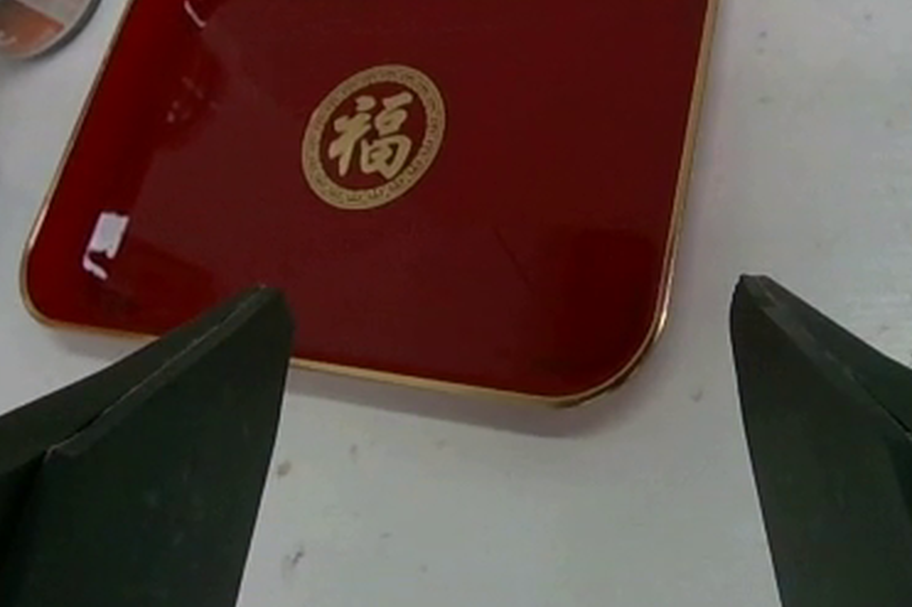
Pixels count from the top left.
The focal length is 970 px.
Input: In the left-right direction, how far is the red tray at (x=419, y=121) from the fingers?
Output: 1.4 inches left
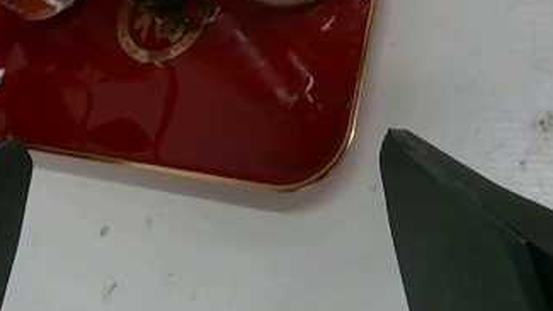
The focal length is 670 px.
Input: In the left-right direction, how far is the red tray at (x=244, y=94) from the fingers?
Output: 0.6 inches right
